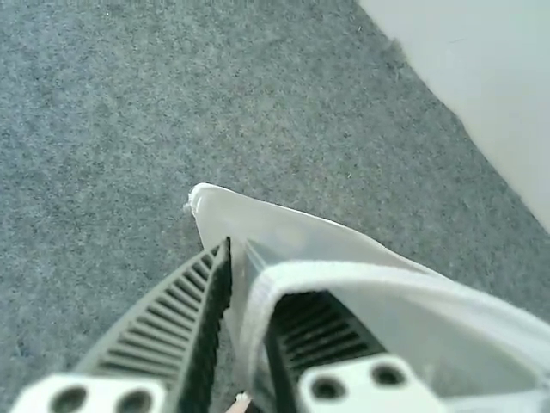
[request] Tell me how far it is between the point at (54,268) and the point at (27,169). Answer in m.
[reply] 0.076
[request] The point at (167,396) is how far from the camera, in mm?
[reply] 74
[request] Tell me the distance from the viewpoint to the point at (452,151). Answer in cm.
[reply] 42.4
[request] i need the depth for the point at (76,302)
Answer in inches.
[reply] 10.5
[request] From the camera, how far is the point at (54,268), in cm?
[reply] 26.9
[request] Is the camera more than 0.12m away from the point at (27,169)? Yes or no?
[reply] yes
